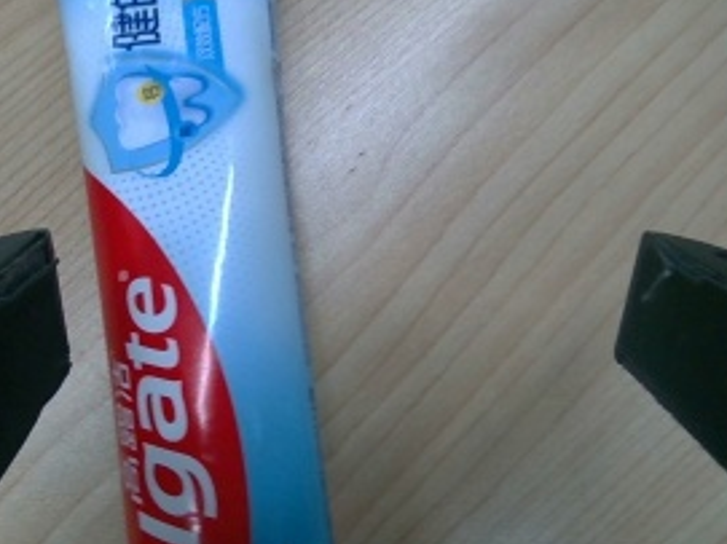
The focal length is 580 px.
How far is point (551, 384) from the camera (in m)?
0.131
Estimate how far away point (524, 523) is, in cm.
12.7
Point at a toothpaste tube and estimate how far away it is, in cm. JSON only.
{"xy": [197, 290], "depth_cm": 10.7}
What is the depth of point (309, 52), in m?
0.144
